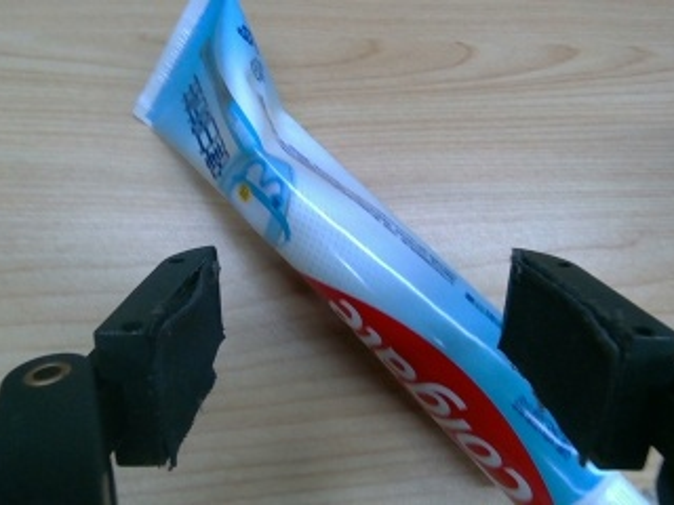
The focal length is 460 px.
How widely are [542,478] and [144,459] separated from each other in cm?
9.5

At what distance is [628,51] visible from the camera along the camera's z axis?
0.709 ft

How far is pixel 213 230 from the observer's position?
159 mm

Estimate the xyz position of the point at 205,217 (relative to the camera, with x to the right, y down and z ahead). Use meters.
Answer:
(-0.047, -0.012, 0.160)

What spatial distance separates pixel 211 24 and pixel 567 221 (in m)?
0.147

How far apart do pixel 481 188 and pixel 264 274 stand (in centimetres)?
9.0

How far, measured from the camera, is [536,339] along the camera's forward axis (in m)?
0.086

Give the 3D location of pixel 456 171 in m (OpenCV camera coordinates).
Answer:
(0.046, -0.032, 0.181)

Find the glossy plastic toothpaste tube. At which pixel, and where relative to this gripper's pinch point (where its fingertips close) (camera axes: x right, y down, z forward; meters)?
(352,253), offset (-0.001, -0.007, 0.008)

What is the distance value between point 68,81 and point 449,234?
157 millimetres

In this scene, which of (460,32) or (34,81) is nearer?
(34,81)

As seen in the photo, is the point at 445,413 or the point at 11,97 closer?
the point at 445,413

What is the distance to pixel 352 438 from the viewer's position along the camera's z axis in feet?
0.465

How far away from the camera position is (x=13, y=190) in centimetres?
15.4

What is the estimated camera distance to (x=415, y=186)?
17.6 centimetres

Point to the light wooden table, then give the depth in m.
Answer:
(9, 158), 0.157 m

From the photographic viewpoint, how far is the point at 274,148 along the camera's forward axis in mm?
130

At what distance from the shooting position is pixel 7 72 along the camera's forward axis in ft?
0.555

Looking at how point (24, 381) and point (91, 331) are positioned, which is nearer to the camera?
point (24, 381)
